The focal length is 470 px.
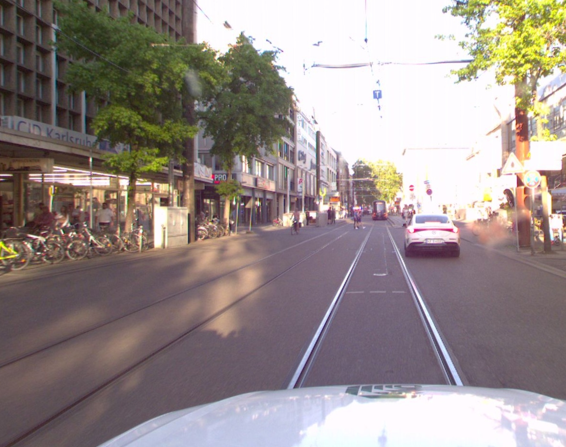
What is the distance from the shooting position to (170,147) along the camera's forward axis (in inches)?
783

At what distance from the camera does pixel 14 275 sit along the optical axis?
491 inches

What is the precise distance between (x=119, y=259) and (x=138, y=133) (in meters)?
4.59

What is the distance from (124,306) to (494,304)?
615 cm

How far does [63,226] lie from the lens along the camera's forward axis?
62.2ft

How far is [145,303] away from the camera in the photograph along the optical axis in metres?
8.87

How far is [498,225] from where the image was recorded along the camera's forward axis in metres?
22.8

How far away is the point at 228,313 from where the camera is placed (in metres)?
7.54

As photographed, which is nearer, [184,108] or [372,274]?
[372,274]

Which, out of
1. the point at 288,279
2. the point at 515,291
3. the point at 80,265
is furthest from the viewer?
the point at 80,265

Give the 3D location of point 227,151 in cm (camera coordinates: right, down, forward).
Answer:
(-287, -412, 2797)

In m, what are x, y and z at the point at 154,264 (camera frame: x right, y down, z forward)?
(-3.49, 1.16, 14.55)

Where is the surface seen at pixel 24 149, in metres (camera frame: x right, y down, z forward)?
(-7.80, -2.33, 16.57)

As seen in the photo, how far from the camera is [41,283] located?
11161 millimetres

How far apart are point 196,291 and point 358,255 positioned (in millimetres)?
7679

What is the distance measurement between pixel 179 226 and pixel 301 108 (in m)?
7.17

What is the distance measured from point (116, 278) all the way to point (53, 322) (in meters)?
4.38

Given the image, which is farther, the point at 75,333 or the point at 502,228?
the point at 502,228

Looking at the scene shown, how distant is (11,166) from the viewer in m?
17.4

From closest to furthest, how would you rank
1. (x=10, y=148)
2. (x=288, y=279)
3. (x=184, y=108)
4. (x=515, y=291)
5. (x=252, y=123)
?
(x=515, y=291)
(x=288, y=279)
(x=10, y=148)
(x=184, y=108)
(x=252, y=123)

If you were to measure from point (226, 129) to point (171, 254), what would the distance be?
35.8ft

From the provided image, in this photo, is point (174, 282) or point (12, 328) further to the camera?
point (174, 282)

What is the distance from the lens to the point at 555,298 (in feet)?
24.1
